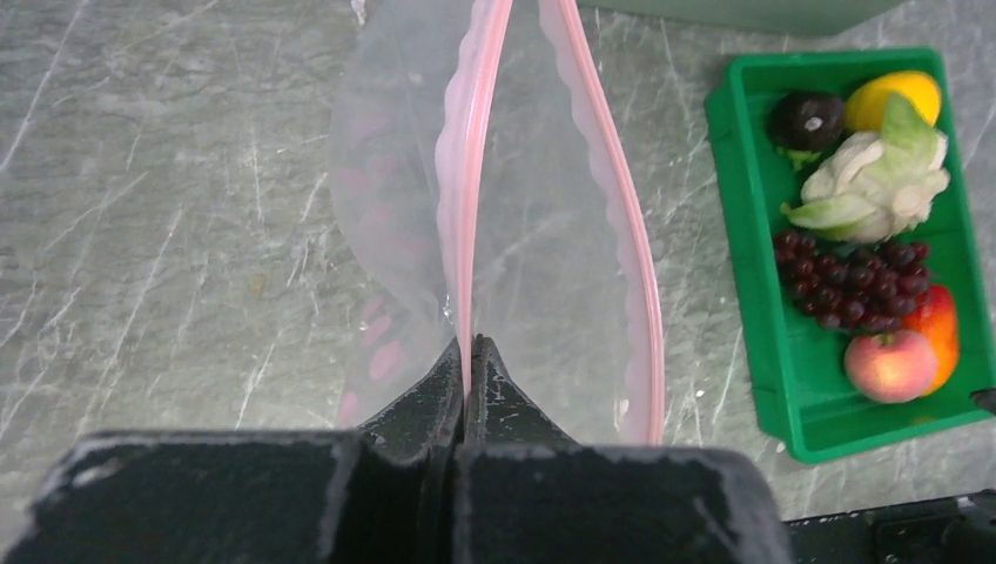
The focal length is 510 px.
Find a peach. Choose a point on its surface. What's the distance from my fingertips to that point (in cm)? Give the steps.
Where the fingertips would meet: at (475, 344), depth ≈ 14.9 cm
Peach: at (890, 358), depth ≈ 46.8 cm
Ahead = object depth − fingertip depth = 46.8 − 14.9 = 31.9 cm
Right of the fingertips ≈ 37.4 cm
Down from the fingertips ≈ 5.1 cm
Straight-line distance = √(ahead² + right² + down²) = √(31.9² + 37.4² + 5.1²) = 49.4 cm
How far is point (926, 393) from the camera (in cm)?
50.2
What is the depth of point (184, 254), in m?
0.406
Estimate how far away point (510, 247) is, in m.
0.462
